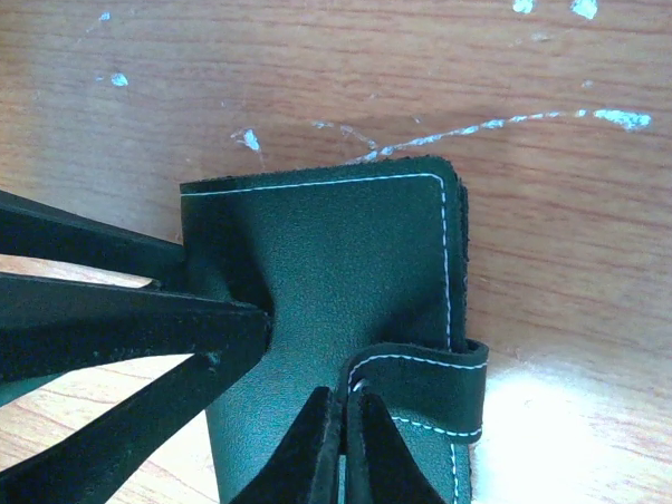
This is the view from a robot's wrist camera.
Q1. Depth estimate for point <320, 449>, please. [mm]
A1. Its depth is about 64 mm.

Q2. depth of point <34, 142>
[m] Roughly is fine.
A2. About 0.15 m from the camera.

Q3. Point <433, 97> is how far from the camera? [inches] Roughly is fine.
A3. 4 in.

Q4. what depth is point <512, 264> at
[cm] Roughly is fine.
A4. That's 11 cm.

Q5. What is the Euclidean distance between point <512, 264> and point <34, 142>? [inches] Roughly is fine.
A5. Approximately 6 in.

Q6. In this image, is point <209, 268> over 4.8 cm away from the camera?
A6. Yes

